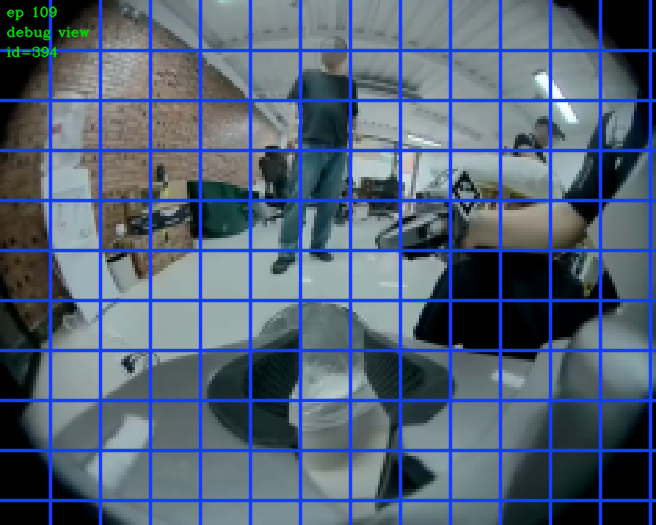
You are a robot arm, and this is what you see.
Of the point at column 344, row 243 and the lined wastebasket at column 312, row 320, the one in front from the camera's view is the lined wastebasket at column 312, row 320.
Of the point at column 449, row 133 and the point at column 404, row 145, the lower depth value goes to the point at column 449, row 133.
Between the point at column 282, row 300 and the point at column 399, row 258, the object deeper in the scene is the point at column 399, row 258.
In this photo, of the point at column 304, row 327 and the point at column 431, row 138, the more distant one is the point at column 431, row 138.
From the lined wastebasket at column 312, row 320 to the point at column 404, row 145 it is 6.30 m.
